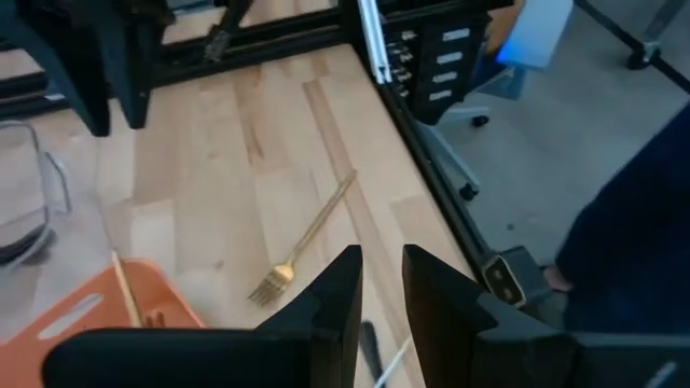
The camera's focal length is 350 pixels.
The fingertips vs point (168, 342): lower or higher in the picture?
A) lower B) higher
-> B
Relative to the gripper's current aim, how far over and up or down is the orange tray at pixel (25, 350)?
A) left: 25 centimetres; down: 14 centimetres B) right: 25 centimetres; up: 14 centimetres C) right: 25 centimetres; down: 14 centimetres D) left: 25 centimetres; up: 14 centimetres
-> A
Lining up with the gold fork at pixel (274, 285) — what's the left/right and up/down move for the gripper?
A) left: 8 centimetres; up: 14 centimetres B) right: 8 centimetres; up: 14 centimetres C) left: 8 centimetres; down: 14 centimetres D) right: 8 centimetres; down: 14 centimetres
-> C
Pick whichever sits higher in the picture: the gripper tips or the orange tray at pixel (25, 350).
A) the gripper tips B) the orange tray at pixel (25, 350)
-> A
